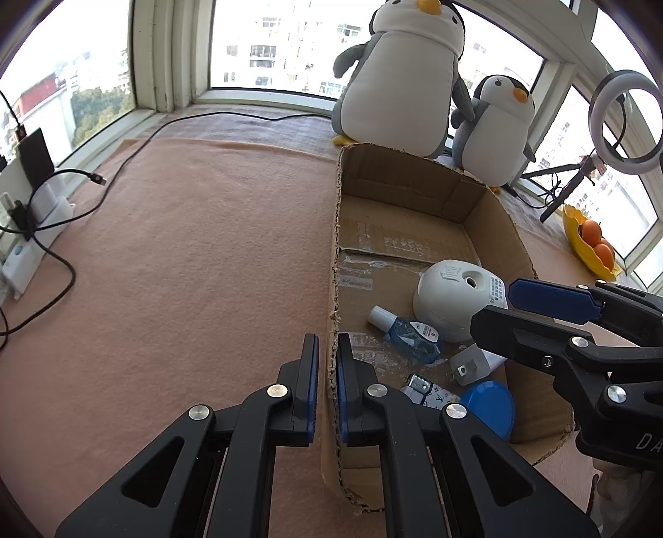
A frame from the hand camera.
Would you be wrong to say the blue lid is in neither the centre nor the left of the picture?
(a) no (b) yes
a
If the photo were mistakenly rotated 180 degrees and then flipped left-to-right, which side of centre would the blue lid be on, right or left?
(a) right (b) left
a
